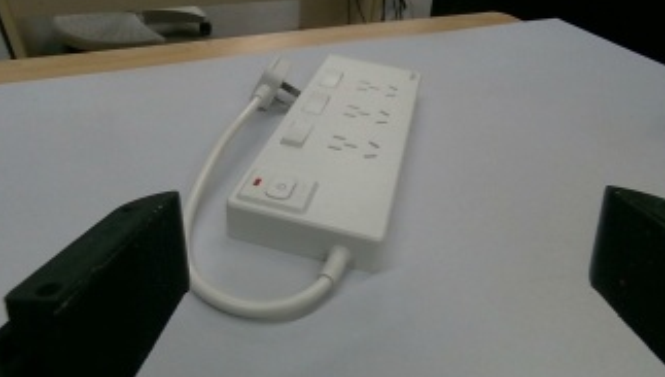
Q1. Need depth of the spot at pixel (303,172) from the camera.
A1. 26.2 centimeters

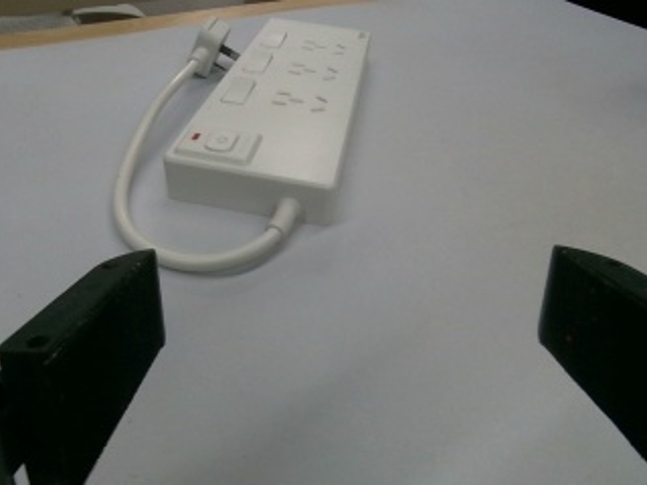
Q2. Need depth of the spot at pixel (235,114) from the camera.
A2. 24.4 centimeters

